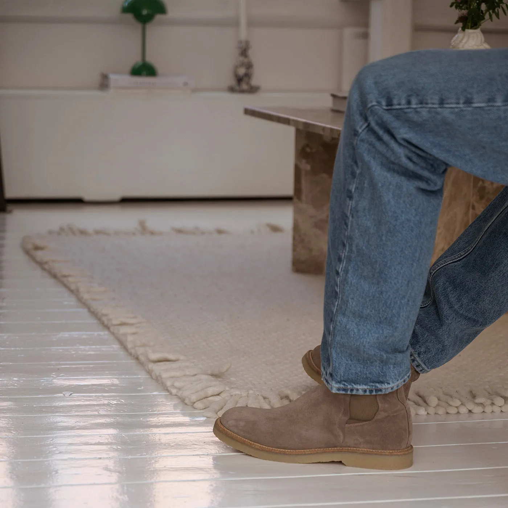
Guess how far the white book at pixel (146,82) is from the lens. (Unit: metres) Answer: 3.5 meters.
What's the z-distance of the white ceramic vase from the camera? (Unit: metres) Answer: 2.4 meters.
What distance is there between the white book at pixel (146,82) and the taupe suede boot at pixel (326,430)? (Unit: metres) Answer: 2.1 meters.
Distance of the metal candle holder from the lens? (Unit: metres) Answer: 3.6 meters.
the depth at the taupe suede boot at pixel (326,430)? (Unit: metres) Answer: 1.7 meters.
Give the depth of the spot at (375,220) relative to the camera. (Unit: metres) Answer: 1.5 meters.
